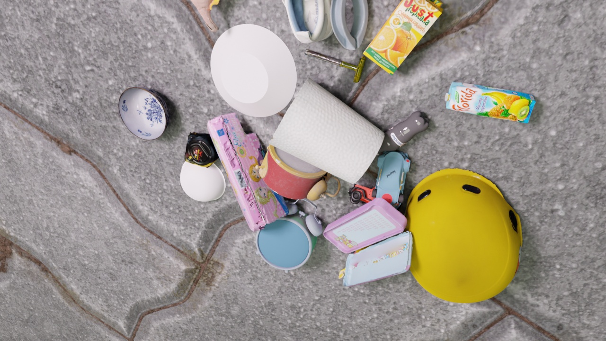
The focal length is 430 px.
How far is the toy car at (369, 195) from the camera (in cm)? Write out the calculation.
Edges: (348, 192), (402, 203)
Physical span ≈ 10.3 cm
Apparent span = √((402 − 348)² + (203 − 192)²) = 55 px
Depth = focal length × physical span ÷ apparent span = 430 × 10.3 ÷ 55 = 80.5 cm
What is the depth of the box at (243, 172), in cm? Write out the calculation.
Edges: (224, 114), (270, 223)
Physical span ≈ 23.0 cm
Apparent span = √((270 − 224)² + (223 − 114)²) = 118 px
Depth = focal length × physical span ÷ apparent span = 430 × 23.0 ÷ 118 = 83.8 cm
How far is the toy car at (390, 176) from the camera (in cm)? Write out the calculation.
Edges: (403, 152), (392, 205)
Physical span ≈ 9.6 cm
Apparent span = √((403 − 392)² + (205 − 152)²) = 54 px
Depth = focal length × physical span ÷ apparent span = 430 × 9.6 ÷ 54 = 76.4 cm
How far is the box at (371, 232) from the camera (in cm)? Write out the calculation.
Edges: (336, 247), (407, 219)
Physical span ≈ 14.3 cm
Apparent span = √((407 − 336)² + (247 − 219)²) = 76 px
Depth = focal length × physical span ÷ apparent span = 430 × 14.3 ÷ 76 = 80.9 cm
